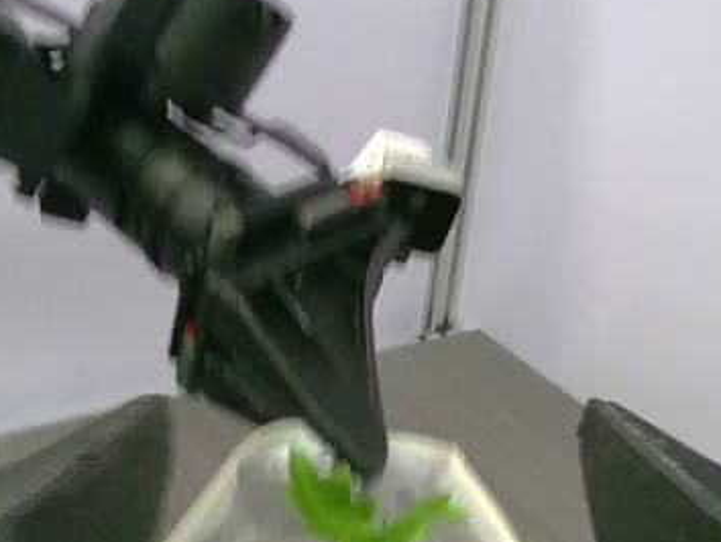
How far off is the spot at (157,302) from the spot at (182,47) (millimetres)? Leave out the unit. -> 491
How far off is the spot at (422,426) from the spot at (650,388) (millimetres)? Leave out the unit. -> 210
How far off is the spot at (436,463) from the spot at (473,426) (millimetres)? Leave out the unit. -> 462
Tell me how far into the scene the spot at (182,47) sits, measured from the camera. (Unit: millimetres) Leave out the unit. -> 334
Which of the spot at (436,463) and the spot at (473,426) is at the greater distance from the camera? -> spot at (473,426)
